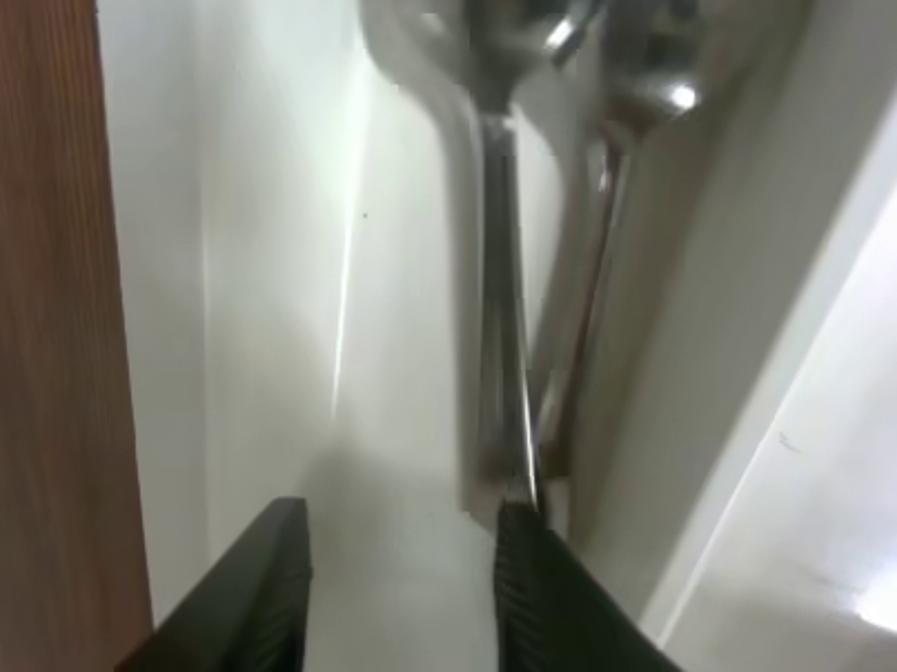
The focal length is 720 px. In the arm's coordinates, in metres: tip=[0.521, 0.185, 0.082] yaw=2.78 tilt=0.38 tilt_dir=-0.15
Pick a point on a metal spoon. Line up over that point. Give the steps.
Metal spoon: at (499, 139)
Going straight down, the gripper lands at: (525, 266)
Gap right in the picture ≈ -0.007 m
Gap up in the picture ≈ 0.028 m
Picture right, in the arm's axes = (cos(yaw), sin(yaw)) = (cos(2.78), sin(2.78)) = (-0.935, 0.354)
Picture up, in the arm's axes = (-sin(yaw), cos(yaw)) = (-0.354, -0.935)
Move = gap right * picture right + gap up * picture up = -0.007 * (-0.935, 0.354) + 0.028 * (-0.354, -0.935) = (-0.003, -0.029) m
Target = tip + move = (0.521, 0.185) + (-0.003, -0.029) = (0.518, 0.156) m
Length of the move = sqrt((-0.003)^2 + (-0.029)^2) = 0.029 m
Lined up already (within 0.02 m)? 0.029 >= 0.02, so no
